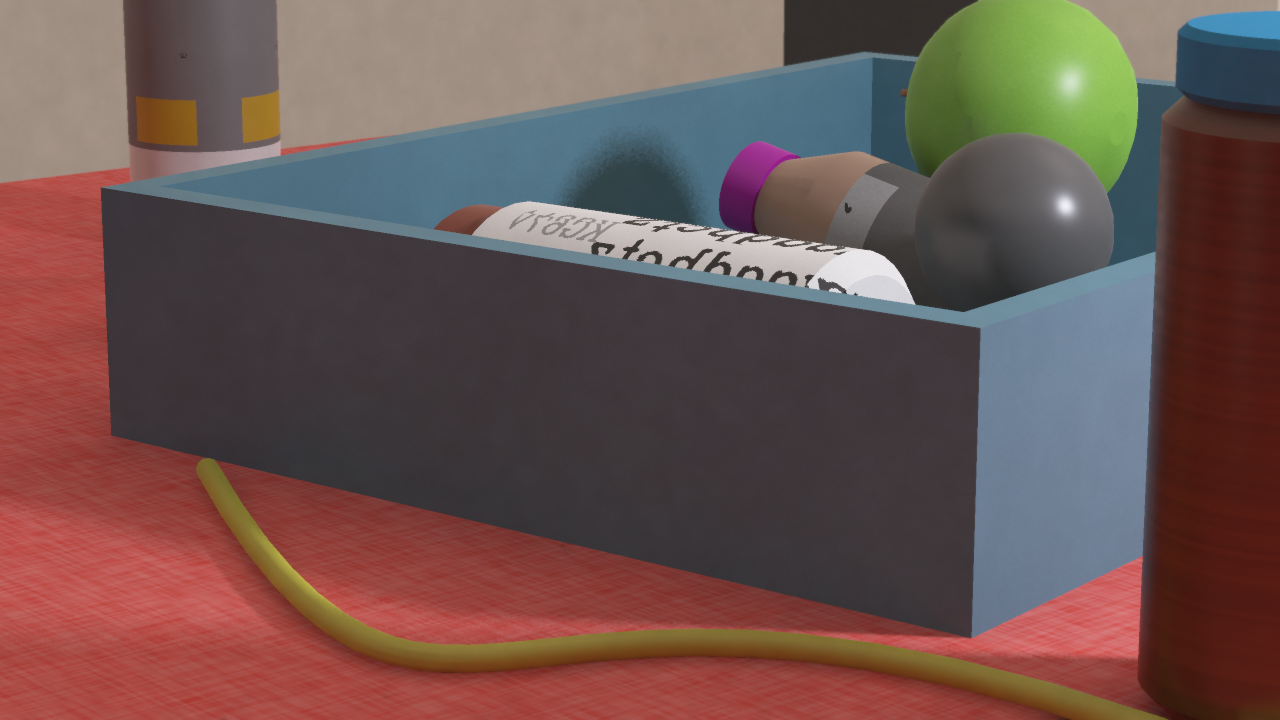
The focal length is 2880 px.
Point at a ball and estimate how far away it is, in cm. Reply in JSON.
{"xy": [1010, 220], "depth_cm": 79.6}
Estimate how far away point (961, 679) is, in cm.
64.0
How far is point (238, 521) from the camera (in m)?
0.751
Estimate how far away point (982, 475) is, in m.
0.671
